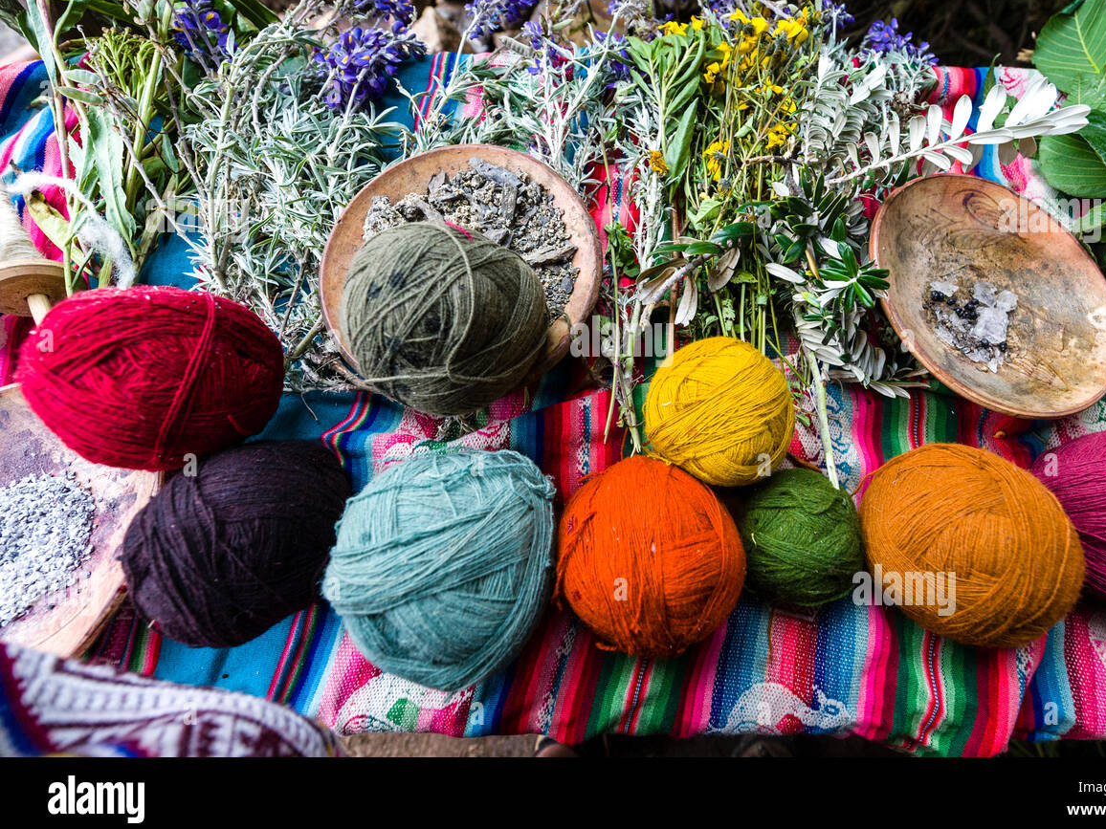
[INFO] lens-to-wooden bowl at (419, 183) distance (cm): 41.6
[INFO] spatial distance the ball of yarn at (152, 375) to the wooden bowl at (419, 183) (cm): 17.6
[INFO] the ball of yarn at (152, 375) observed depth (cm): 32.5
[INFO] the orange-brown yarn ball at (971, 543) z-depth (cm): 33.6
